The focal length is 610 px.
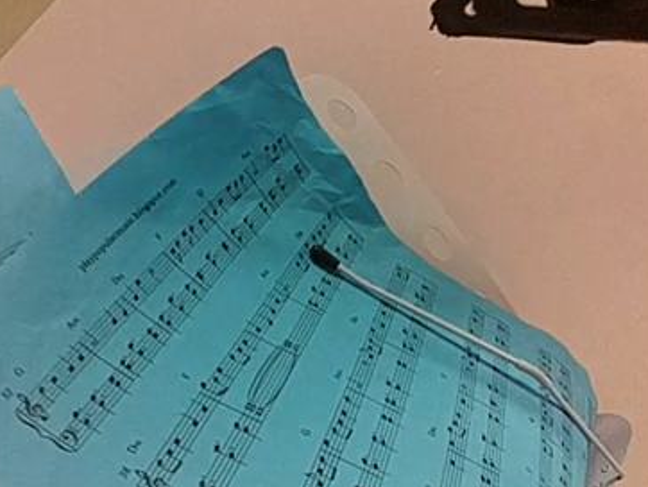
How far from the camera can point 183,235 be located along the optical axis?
224 mm

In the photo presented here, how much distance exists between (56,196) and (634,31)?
0.694ft

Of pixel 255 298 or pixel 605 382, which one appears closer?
pixel 255 298

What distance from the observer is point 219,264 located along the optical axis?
22.7cm

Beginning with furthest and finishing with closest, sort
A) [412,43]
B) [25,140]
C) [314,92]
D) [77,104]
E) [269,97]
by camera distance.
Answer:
[77,104] > [412,43] > [314,92] > [269,97] > [25,140]

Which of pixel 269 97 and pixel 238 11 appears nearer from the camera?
pixel 269 97

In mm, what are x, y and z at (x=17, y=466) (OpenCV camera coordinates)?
(-85, 60, 145)

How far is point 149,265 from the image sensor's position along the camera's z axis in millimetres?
209

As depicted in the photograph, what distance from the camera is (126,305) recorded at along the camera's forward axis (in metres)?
0.195

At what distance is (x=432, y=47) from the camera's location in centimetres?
50.4

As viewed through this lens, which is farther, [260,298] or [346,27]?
[346,27]

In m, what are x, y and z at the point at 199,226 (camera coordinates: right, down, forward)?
(-0.047, -0.007, 0.229)

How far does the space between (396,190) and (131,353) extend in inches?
6.89

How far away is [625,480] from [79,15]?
0.765m

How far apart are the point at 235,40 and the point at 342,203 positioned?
0.337 metres

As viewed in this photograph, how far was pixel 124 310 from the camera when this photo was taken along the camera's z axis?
19.4 centimetres

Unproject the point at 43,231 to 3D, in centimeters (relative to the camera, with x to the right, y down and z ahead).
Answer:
(-9.4, -0.4, 18.9)

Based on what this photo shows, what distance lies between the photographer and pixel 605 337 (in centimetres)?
52.6

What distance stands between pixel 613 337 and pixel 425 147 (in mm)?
251

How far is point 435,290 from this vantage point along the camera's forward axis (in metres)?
0.281

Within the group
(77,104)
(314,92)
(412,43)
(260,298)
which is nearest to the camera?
(260,298)

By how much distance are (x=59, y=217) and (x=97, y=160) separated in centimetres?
47.2

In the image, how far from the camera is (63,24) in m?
0.600
